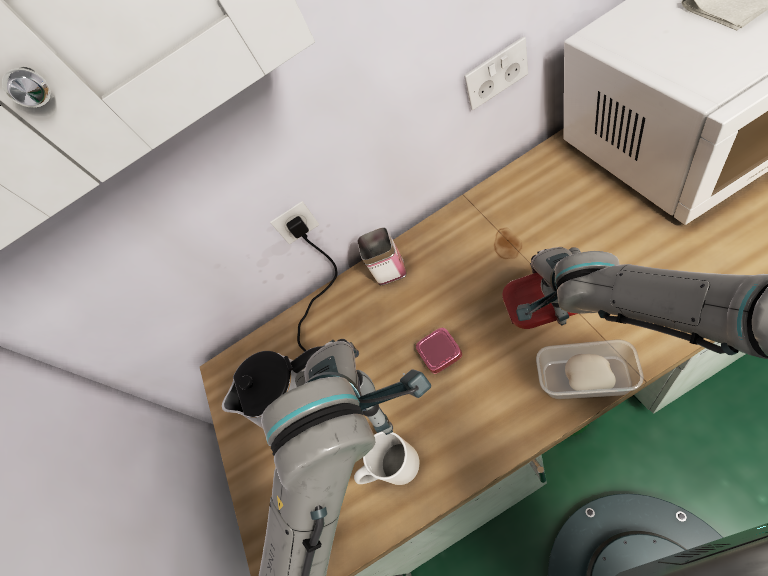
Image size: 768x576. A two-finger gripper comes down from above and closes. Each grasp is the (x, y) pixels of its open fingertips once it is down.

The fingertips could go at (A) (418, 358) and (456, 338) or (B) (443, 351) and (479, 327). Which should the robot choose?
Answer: A

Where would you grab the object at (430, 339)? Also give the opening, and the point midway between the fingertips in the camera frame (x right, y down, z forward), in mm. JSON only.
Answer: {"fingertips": [[421, 363], [457, 339]], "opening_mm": 90, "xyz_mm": [116, 133, 917]}

